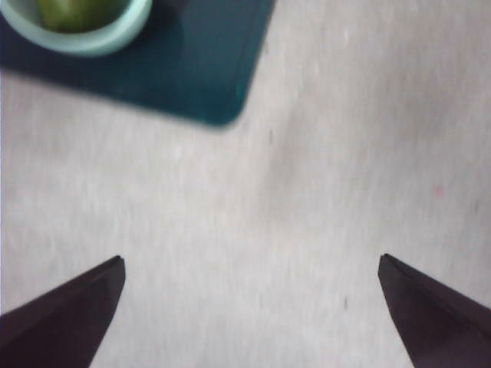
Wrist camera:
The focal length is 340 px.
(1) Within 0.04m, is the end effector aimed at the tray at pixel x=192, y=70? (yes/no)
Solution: No.
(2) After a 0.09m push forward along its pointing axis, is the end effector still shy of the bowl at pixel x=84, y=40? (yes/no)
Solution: Yes.
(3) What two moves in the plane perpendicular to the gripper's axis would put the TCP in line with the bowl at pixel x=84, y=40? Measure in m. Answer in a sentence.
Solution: In its own frame, the gripper should go toward the bowl at pixel x=84, y=40 by 0.129m left and 0.078m up.
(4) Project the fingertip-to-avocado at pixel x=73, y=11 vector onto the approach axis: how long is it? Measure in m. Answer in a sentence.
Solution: The approach depth from the fingertips to the avocado at pixel x=73, y=11 is about 0.198m.
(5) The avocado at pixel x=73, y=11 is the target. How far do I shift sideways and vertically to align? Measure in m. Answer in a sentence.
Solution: Lining up the fingers on the avocado at pixel x=73, y=11 means moving them 0.140m left and 0.099m up.
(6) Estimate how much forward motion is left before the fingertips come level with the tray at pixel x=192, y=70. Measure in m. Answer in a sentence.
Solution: Along where the gripper points, the separation between its tips and the tray at pixel x=192, y=70 is 0.228m.
